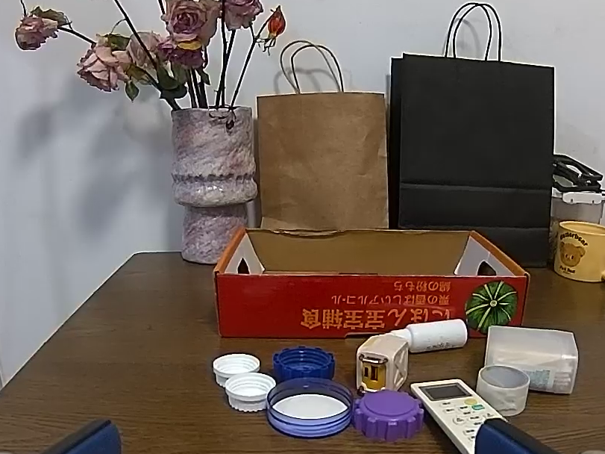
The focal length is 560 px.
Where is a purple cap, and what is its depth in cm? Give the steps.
Position in the image: (389, 416)
Edge pixels: (354, 412), (423, 419)
Size in pixels = √((423 - 354)² + (419 - 412)²) = 69 px
Real size ≈ 5.3 cm
Distance = focal length · real size / size in pixels = 560 · 5.3 / 69 = 43.0 cm
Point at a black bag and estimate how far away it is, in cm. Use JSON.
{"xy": [471, 154], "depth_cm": 81.7}
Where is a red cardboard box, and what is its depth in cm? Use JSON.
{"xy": [370, 304], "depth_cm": 56.8}
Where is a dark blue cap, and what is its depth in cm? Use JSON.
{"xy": [303, 364], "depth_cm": 50.2}
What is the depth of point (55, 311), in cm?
101.4
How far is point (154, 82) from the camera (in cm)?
77.1
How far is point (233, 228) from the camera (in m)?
0.861
